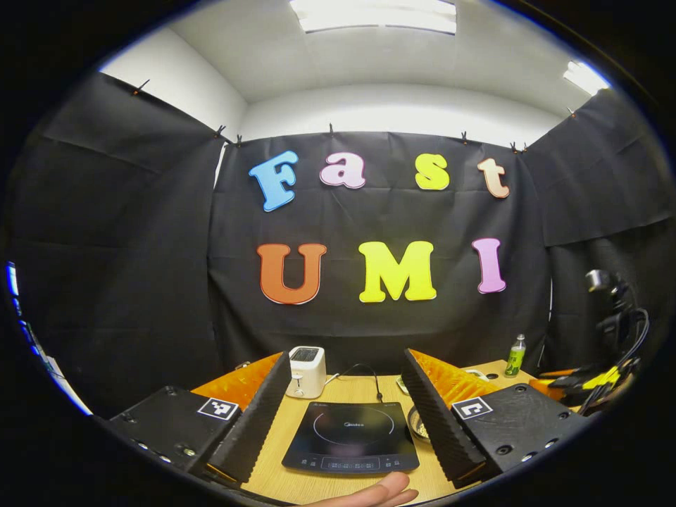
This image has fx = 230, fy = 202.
Relative to the camera, pixel <404, 315> sits at a depth of 92.5 centimetres.
Relative to the camera, pixel <444, 135> sits at a depth of 114.7 centimetres.
Relative to the camera, pixel <486, 248> sits at a depth of 93.6 centimetres.
Relative to the camera, pixel <289, 250> sits at a depth of 101.8 centimetres.
Relative to the camera, pixel <209, 229> sits at a depth of 106.1 centimetres.
Relative to the camera, pixel <313, 299> sits at a depth of 96.7 centimetres.
